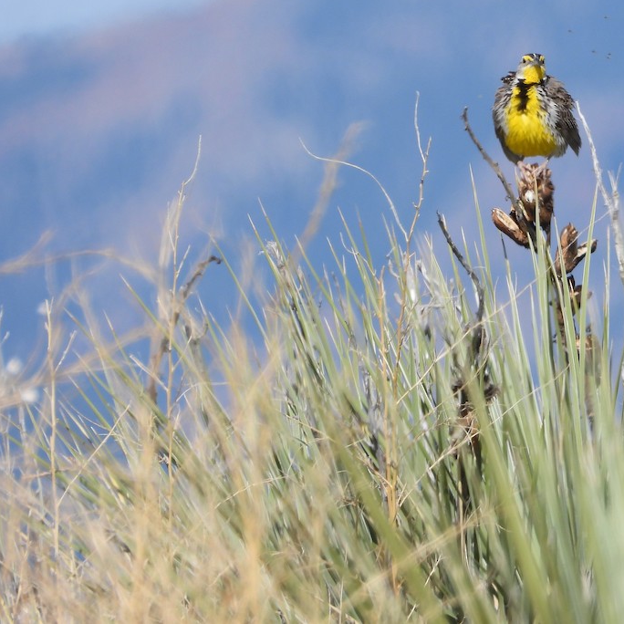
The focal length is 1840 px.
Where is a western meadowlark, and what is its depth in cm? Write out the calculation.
Pixel: (534, 113)
Edge pixels: (524, 55), (545, 155)
Span in pixels = sqrt((545 - 524)^2 + (155 - 55)^2) = 102 px
Physical span: about 15.5 cm
Distance from the camera = focal length * physical span / span in pixels = 1840 * 15.5 / 102 = 279.6 cm
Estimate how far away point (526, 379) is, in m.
1.778
